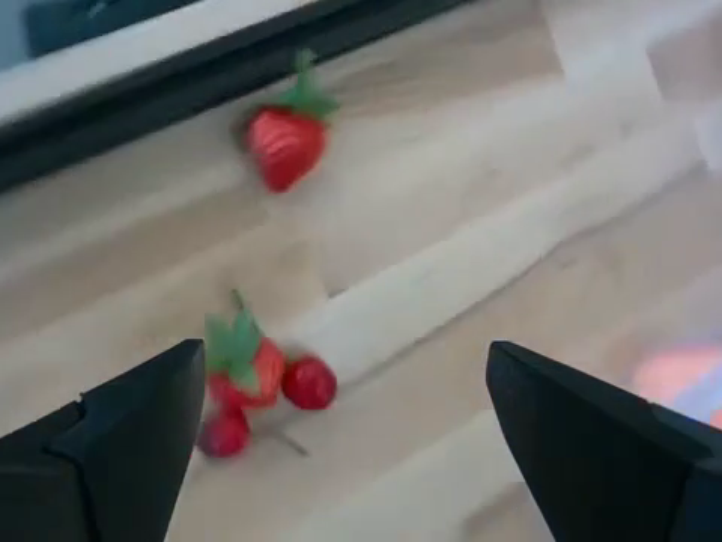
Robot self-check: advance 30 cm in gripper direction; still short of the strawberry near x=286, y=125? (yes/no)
No
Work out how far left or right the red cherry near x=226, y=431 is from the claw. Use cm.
4.5 cm to the left
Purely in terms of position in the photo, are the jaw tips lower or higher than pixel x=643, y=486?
Higher
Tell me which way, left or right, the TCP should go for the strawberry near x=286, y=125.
Left
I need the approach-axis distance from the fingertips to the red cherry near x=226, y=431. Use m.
Approx. 0.082 m
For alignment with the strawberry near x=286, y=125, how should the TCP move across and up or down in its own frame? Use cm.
1.9 cm to the left, 4.4 cm up
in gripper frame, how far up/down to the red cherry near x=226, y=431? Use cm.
8.3 cm down
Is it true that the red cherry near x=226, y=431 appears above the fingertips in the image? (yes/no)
No
